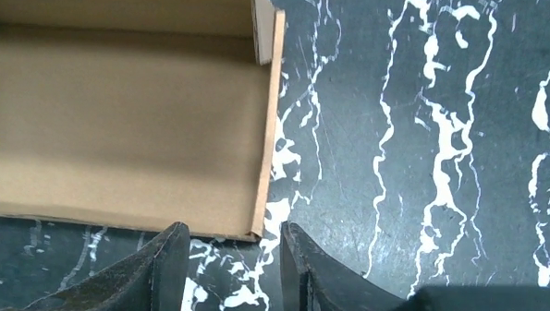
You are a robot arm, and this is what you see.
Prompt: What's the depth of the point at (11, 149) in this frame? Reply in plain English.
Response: Somewhere near 9.7 in.

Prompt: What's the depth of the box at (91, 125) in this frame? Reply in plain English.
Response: Somewhere near 9.9 in.

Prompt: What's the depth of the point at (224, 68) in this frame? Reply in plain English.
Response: Somewhere near 10.3 in.

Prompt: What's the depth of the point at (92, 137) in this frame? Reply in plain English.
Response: Somewhere near 9.8 in.

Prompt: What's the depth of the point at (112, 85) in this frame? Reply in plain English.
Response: Somewhere near 10.2 in.

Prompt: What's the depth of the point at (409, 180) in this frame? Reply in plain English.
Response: Somewhere near 9.5 in.

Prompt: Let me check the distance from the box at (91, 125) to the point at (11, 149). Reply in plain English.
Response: Roughly 2.1 in.

